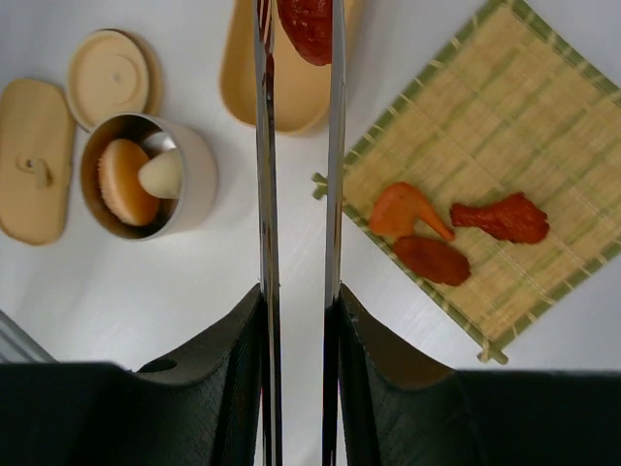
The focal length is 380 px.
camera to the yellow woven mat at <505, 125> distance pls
The camera is 30.5cm from the yellow woven mat at <505, 125>.

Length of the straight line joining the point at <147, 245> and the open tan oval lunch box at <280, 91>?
They're about 21.9cm apart.

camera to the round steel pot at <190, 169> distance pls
About 33.3cm.

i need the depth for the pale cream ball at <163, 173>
About 33.8cm.

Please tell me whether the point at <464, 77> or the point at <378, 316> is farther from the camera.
The point at <378, 316> is further away.

